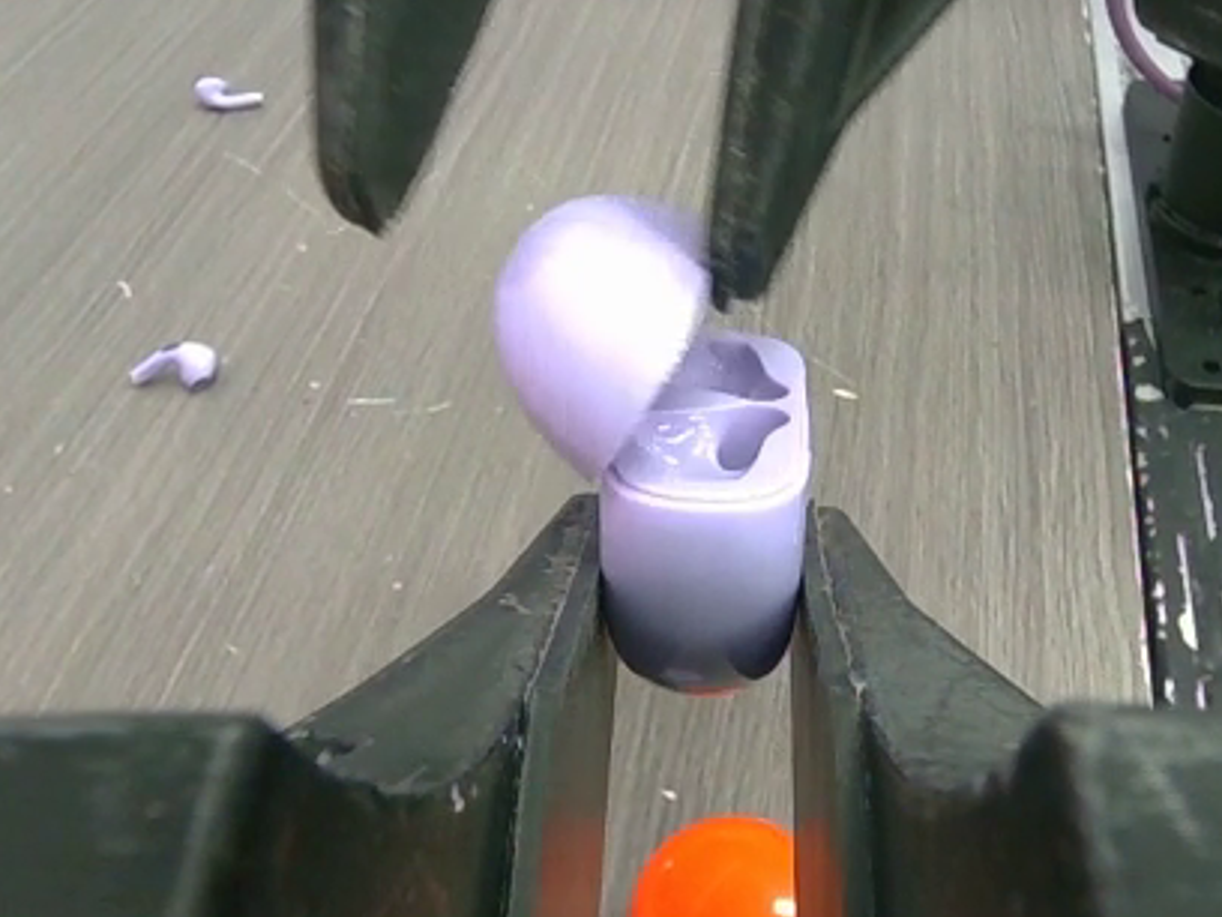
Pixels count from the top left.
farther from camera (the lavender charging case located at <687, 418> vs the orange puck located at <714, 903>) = The orange puck.
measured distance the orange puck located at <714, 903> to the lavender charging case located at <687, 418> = 19.0cm.
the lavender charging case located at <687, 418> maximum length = 5.1cm.
